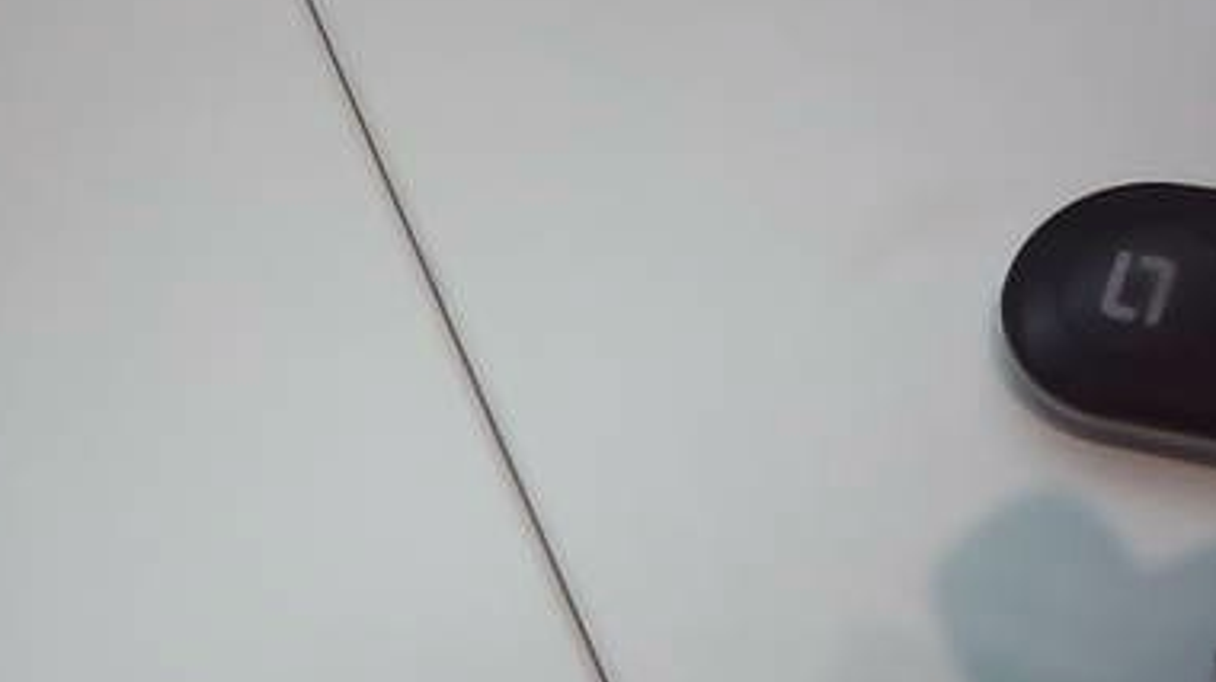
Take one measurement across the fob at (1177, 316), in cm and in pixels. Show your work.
True size ≈ 3.5 cm
Edge pixels: (1164, 448), (1190, 187)
Size in the image = √((1190 − 1164)² + (448 − 187)²) = 262 px
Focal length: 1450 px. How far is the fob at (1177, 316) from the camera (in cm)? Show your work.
Distance from the camera = focal length × true size / size in the image = 1450 × 3.5 / 262 = 19.4 cm
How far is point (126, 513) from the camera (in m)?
0.260
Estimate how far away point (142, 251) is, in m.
0.280
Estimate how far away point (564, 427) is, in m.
0.232
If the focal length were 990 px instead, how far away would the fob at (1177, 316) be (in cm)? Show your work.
Distance from the camera = focal length × true size / size in the image = 990 × 3.5 / 262 = 13.2 cm
